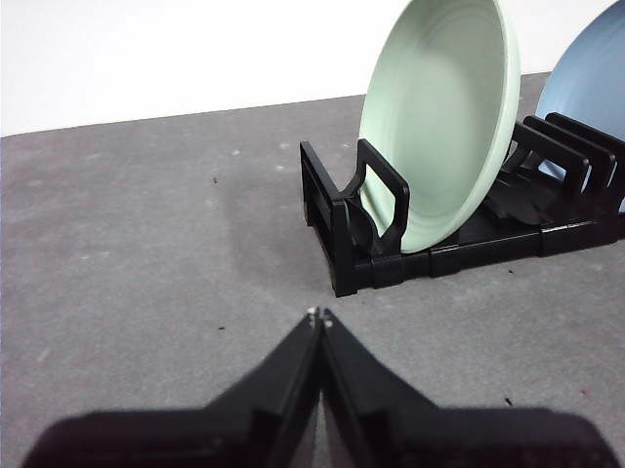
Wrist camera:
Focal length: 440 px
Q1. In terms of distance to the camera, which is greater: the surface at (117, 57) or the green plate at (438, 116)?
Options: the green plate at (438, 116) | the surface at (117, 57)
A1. the surface at (117, 57)

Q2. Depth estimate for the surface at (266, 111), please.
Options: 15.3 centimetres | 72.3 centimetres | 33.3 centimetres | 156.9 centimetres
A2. 72.3 centimetres

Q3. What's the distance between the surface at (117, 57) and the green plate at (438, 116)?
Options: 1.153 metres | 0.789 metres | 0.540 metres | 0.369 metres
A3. 0.540 metres

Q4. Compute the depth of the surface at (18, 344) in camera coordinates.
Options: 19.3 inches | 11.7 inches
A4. 11.7 inches

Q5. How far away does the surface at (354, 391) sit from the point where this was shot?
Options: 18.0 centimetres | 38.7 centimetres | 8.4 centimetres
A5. 8.4 centimetres

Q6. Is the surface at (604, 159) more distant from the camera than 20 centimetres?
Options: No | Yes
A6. Yes

